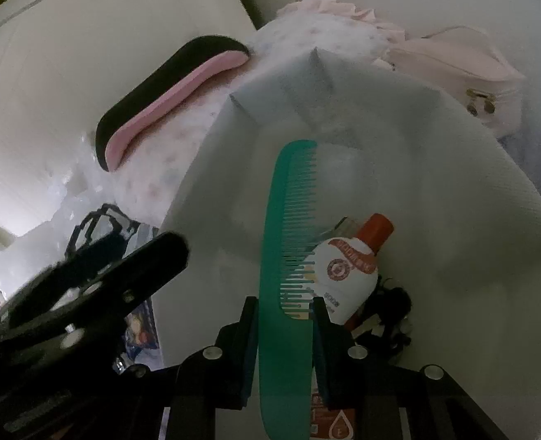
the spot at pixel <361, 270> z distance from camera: 17.7 cm
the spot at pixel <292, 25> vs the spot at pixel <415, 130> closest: the spot at pixel <415, 130>
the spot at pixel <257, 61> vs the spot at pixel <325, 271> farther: the spot at pixel <257, 61>
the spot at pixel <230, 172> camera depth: 24.4 cm
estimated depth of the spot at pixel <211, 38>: 38.6 cm
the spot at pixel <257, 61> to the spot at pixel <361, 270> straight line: 42.5 cm
